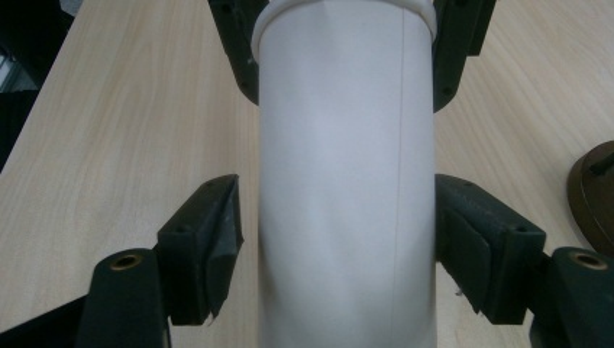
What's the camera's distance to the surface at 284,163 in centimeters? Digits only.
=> 7.2
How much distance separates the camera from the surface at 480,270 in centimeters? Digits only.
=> 7.4
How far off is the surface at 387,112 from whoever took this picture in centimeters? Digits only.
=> 6.8
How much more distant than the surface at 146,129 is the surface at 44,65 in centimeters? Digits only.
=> 19.8
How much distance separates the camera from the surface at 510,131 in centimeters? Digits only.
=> 21.7
